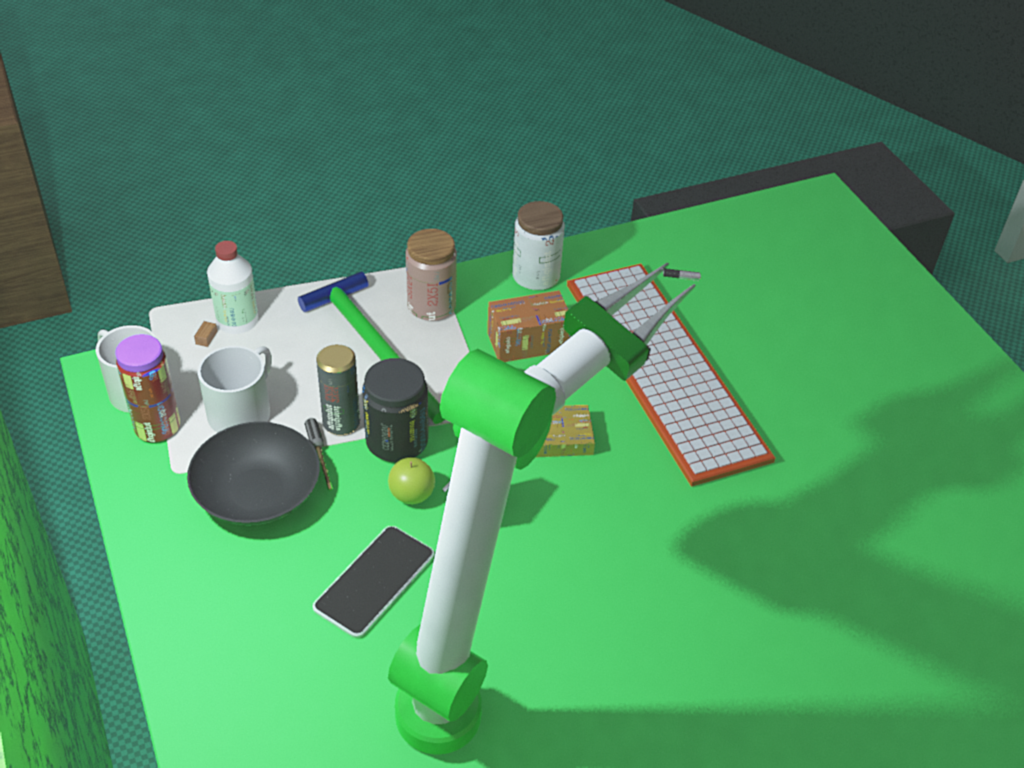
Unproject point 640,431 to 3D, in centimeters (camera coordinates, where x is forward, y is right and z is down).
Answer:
(179.1, 18.3, 6.7)

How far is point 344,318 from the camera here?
1923 millimetres

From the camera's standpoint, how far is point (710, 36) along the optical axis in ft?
12.729

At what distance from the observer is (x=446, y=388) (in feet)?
3.874

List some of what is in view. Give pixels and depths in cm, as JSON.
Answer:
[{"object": "mug", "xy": [234, 376], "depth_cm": 178.3}, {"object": "bowl", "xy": [253, 472], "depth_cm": 170.2}]

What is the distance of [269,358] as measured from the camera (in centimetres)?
178.6

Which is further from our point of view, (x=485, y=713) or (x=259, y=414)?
(x=259, y=414)

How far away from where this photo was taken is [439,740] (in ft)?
4.636

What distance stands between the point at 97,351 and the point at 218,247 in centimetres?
22.6

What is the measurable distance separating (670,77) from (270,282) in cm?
141.5

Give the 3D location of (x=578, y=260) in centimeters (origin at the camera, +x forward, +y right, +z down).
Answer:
(204.3, 10.8, -20.0)

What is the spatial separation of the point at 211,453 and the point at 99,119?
2070 millimetres

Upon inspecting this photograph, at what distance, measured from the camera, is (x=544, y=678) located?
1510 millimetres

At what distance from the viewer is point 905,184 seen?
2.970 meters

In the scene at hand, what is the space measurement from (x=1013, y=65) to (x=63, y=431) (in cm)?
256.3

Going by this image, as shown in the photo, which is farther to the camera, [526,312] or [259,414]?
[526,312]

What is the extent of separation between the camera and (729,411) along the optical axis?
180.2cm
